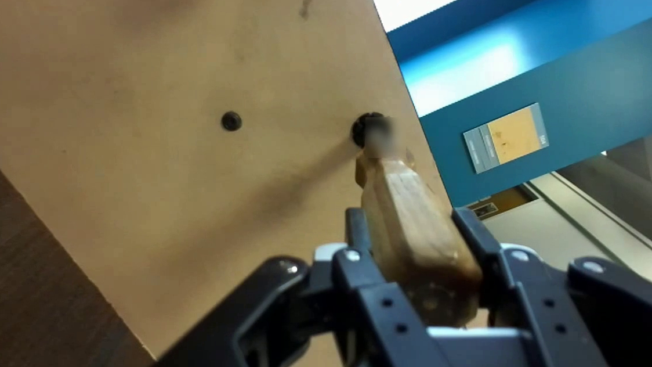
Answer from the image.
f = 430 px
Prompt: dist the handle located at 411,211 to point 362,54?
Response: Approximately 6.4 inches.

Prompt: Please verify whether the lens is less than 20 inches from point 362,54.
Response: Yep.

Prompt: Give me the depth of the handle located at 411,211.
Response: Approximately 6.2 inches.

